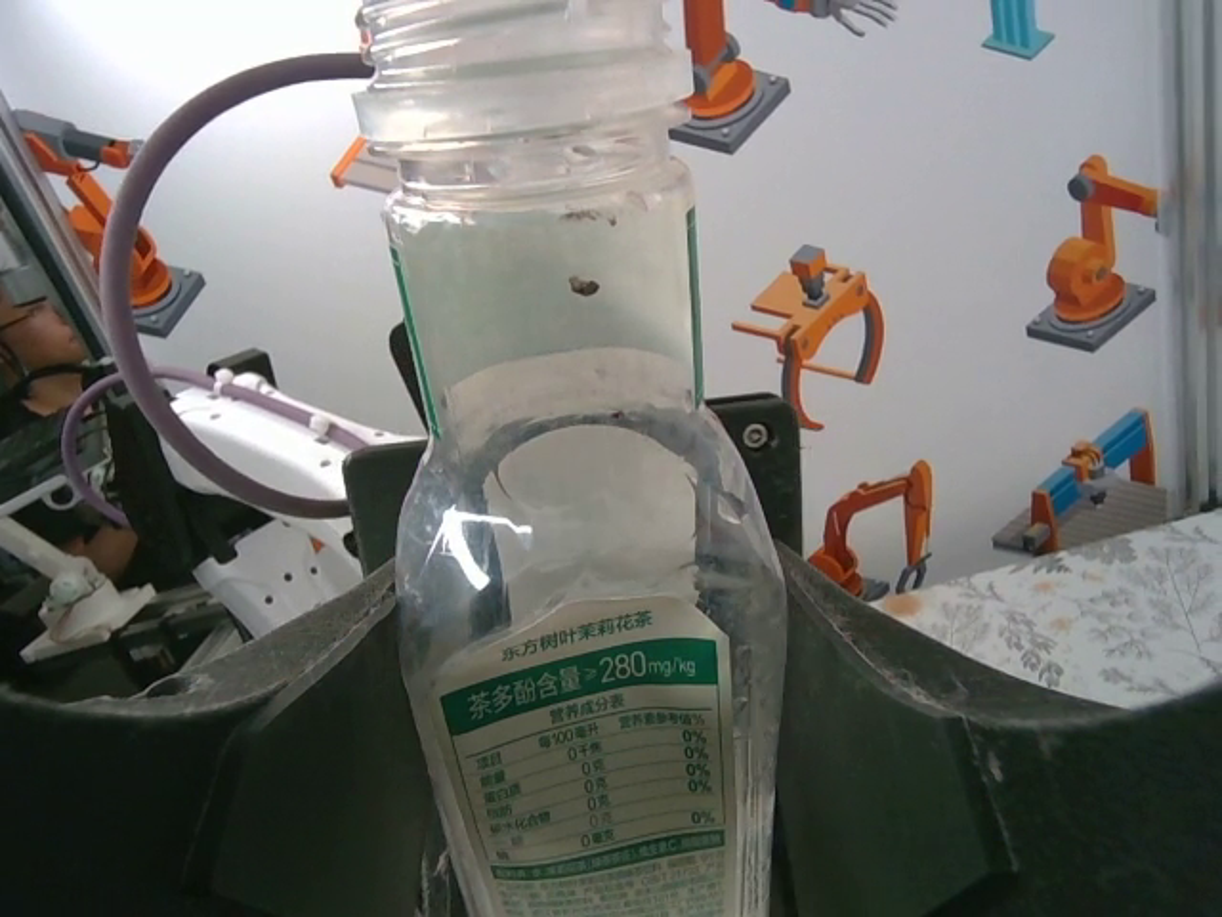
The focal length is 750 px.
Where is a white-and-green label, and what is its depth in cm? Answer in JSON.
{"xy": [587, 725], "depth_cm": 9.8}
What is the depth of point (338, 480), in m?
0.354
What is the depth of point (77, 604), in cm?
122.3
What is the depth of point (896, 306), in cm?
73.5
